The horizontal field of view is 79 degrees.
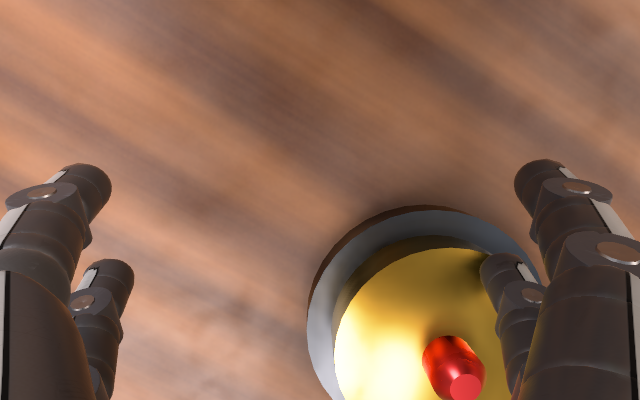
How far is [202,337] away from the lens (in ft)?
0.613

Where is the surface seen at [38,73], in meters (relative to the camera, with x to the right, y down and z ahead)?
(-0.121, -0.054, 0.165)

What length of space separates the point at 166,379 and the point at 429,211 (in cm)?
15.0

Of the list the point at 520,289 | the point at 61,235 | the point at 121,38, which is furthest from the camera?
the point at 121,38

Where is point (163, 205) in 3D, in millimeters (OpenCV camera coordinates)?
(-71, 3, 176)

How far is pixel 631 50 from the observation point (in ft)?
0.564

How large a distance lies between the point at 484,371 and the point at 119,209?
165 millimetres

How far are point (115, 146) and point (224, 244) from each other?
6.5 cm

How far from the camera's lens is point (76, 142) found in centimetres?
17.0

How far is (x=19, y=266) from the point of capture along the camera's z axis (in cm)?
7.2

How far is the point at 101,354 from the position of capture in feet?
0.337

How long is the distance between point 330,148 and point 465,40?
0.247ft

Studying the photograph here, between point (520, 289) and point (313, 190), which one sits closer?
point (520, 289)

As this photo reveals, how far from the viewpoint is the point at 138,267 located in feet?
0.591

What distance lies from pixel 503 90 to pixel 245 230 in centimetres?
13.3

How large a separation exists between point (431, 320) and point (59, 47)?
0.190m

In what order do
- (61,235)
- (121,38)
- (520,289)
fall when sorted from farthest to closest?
(121,38) > (520,289) > (61,235)

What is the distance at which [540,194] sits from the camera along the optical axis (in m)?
0.106

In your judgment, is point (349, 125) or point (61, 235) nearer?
point (61, 235)

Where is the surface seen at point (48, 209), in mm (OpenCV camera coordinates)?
(-66, 2, 94)

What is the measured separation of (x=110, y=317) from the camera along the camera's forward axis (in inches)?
4.66

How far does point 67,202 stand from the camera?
0.100m
